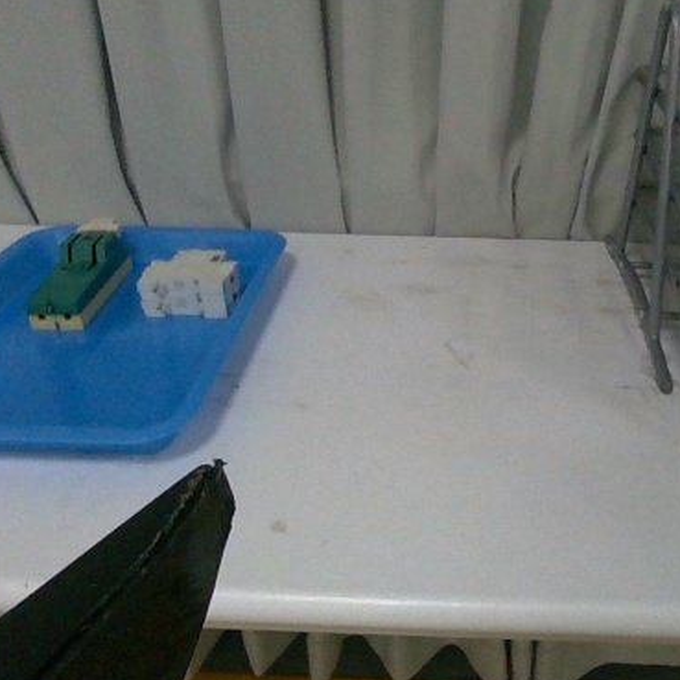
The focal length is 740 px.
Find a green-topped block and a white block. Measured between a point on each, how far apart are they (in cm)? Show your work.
Green-topped block: at (80, 279), depth ≈ 63.9 cm
White block: at (190, 284), depth ≈ 62.5 cm
Offset across the image ≈ 10.3 cm
Depth offset = 63.9 - 62.5 = 1.4 cm
Straight-line distance = √(offset across the image² + depth offset²) = √(10.3² + 1.4²) = 10.4 cm
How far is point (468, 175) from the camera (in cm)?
72.8
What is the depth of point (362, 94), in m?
0.695
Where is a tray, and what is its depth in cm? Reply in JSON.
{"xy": [46, 371], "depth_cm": 57.3}
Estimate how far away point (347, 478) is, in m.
0.474
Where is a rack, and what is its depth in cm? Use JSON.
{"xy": [668, 196], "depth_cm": 55.2}
